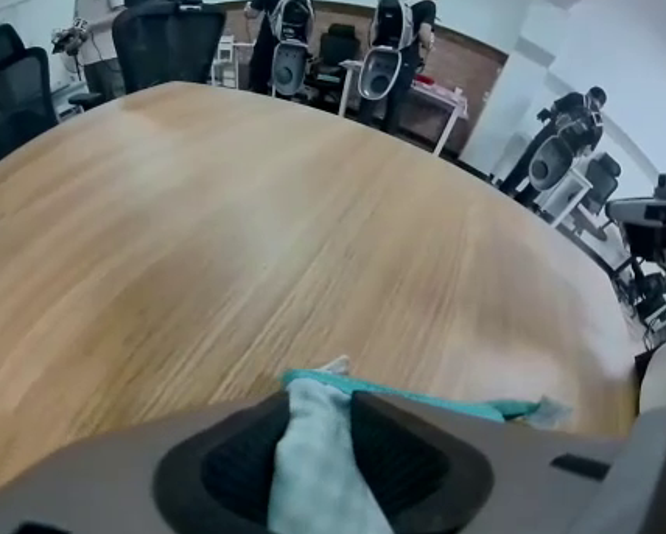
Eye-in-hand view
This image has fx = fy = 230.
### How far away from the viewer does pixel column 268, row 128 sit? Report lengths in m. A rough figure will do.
The camera is 0.33 m from pixel column 268, row 128.

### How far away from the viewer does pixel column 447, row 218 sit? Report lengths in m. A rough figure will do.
The camera is 0.27 m from pixel column 447, row 218.

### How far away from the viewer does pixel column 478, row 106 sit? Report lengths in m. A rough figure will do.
The camera is 2.31 m from pixel column 478, row 106.

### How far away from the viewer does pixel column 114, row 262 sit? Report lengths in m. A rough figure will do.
The camera is 0.14 m from pixel column 114, row 262.

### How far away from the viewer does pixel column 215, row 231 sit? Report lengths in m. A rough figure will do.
The camera is 0.18 m from pixel column 215, row 231.

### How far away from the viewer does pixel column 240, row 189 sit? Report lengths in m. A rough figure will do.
The camera is 0.22 m from pixel column 240, row 189.

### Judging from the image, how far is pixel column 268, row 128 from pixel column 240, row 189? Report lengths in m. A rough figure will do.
About 0.18 m, straight-line.

